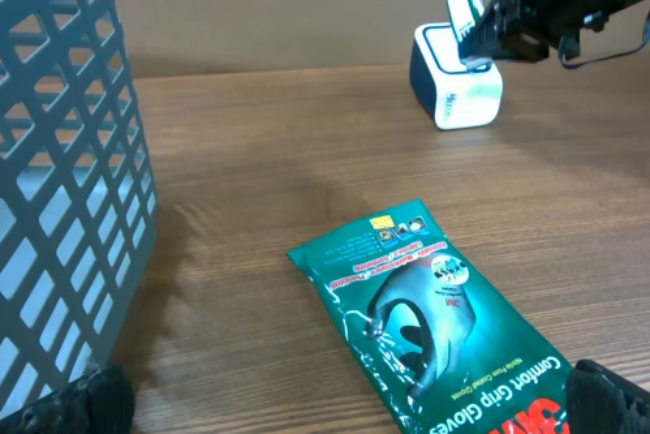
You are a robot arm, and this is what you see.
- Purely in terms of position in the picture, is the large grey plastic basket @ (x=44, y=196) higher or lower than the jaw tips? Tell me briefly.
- The large grey plastic basket @ (x=44, y=196) is higher in the picture.
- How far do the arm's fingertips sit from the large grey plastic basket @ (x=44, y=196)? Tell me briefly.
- Something like 17.9 cm.
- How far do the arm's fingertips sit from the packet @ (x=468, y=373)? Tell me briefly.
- Something like 21.5 cm.
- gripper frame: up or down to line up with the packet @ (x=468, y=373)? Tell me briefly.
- Move the gripper down.
